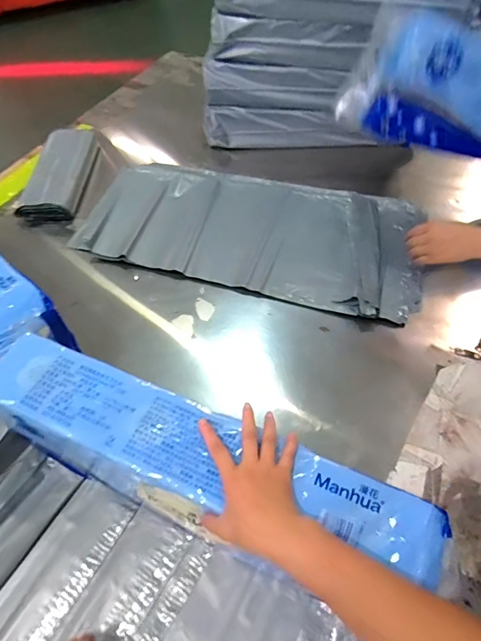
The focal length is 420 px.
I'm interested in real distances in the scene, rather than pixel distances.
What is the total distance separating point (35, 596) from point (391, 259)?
0.894m

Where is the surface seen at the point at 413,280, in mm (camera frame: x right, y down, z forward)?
(385, -89, 939)

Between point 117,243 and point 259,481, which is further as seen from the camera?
point 117,243

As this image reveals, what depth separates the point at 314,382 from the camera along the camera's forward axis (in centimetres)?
82.0

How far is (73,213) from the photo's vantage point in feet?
3.558

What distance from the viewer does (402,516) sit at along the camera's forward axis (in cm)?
46.4

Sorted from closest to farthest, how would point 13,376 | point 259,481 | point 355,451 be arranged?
point 259,481 < point 13,376 < point 355,451

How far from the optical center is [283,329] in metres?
0.877

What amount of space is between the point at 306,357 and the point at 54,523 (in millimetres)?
517

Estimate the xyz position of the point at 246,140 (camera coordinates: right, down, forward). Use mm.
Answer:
(18, -527, 1234)

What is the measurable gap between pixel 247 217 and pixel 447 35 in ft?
1.719

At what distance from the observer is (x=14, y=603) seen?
58.6 cm

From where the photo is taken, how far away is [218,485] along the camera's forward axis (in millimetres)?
482

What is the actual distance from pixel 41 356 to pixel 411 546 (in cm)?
51.7

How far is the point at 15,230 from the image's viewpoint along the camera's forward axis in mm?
1054

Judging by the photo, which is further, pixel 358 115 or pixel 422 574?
pixel 358 115

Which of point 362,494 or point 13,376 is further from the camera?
point 13,376

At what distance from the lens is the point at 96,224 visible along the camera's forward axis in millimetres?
1050

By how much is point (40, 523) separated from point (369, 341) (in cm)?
65.9

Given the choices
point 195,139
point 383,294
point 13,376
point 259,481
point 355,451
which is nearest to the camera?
point 259,481

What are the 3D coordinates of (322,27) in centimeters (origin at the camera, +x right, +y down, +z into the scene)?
(19.1, -68.2, 98.1)

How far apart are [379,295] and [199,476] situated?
0.570 meters

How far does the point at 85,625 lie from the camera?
0.569 meters
